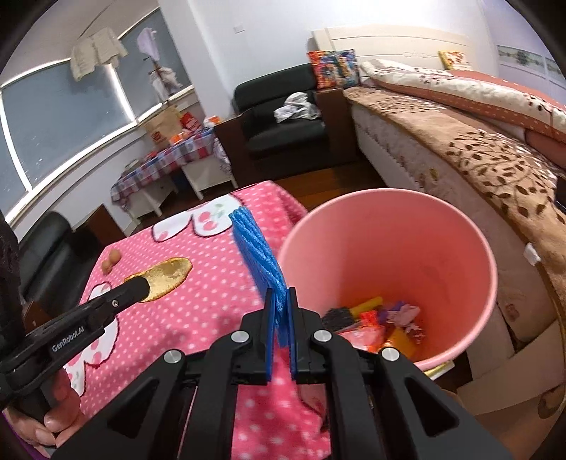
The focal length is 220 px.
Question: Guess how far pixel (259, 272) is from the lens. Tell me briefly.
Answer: 0.13 metres, roughly.

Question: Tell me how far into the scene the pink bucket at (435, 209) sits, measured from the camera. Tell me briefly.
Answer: About 0.21 metres from the camera.

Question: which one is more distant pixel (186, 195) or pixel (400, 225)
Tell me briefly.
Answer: pixel (186, 195)

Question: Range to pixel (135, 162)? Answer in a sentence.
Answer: Its depth is about 1.75 metres.

